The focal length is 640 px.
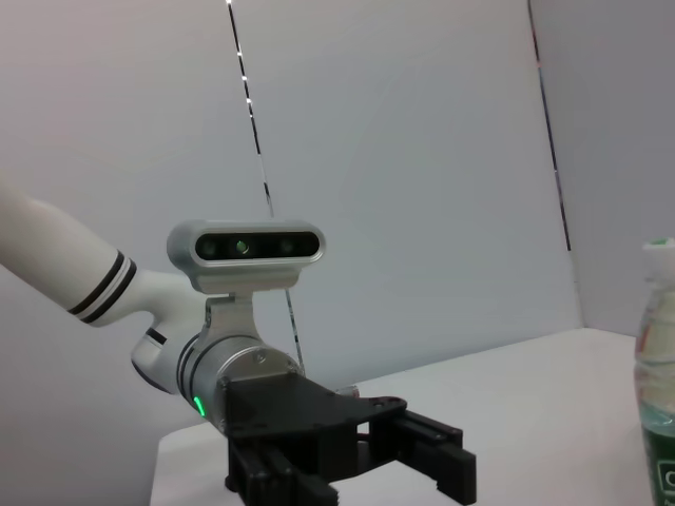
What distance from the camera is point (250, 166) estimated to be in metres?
0.82

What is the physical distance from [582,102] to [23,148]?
0.69m

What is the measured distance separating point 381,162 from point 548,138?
0.789 ft

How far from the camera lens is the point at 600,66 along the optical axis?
778 millimetres

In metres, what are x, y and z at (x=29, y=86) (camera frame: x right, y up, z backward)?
(-0.380, 0.202, -0.776)

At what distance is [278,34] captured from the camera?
0.83 m

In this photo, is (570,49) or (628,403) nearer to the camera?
(628,403)

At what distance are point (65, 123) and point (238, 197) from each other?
223 millimetres

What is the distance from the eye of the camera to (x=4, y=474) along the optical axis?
77.1 cm

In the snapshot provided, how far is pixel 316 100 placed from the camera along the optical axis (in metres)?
0.84

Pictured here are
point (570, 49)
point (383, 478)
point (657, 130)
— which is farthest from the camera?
point (570, 49)

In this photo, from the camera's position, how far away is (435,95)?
2.847 feet

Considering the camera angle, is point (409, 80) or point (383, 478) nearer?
point (383, 478)

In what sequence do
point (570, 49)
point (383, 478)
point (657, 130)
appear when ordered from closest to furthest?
point (383, 478) → point (657, 130) → point (570, 49)

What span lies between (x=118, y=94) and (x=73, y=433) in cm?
42.0

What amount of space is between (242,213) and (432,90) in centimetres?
30.7

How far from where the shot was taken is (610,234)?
0.82 m

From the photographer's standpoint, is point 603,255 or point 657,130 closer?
point 657,130

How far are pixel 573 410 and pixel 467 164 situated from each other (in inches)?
15.23

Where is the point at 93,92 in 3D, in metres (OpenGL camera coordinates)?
(-0.307, 0.199, -0.788)

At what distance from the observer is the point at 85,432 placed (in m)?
0.79

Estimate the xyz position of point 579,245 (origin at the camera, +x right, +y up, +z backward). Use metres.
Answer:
(0.324, 0.013, -0.886)

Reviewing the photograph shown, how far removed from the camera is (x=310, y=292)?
0.85 m
